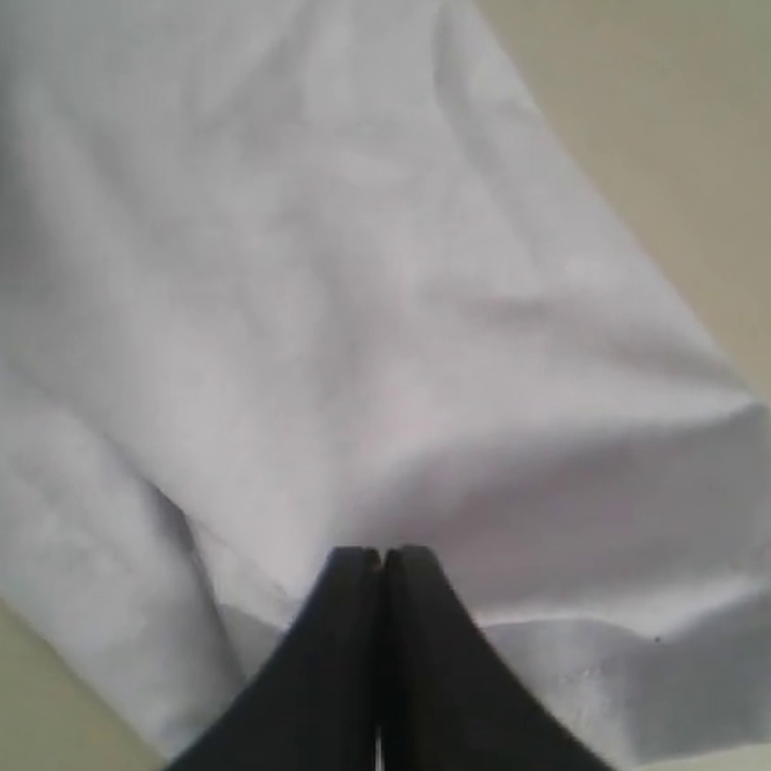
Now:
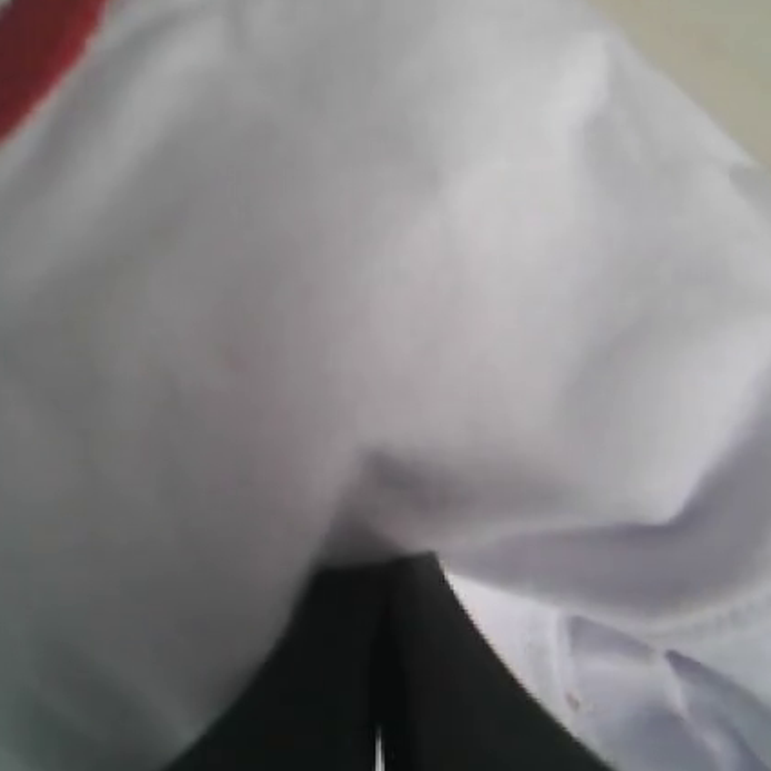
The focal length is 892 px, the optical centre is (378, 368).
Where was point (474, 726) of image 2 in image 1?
on the gripper
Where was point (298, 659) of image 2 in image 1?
on the gripper
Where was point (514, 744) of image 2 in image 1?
on the gripper
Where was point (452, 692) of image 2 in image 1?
on the gripper
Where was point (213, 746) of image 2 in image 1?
on the gripper
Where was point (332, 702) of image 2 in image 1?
on the gripper
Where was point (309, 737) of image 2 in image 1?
on the gripper
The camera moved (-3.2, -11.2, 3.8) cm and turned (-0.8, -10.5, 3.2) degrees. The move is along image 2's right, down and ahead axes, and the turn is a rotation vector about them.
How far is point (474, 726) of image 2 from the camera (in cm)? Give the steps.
Match in image 1: it moves with the camera, so can't triangulate
Estimated depth ≈ 7.6 cm
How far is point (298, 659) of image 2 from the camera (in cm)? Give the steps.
Match in image 1: it moves with the camera, so can't triangulate
Estimated depth ≈ 8.7 cm
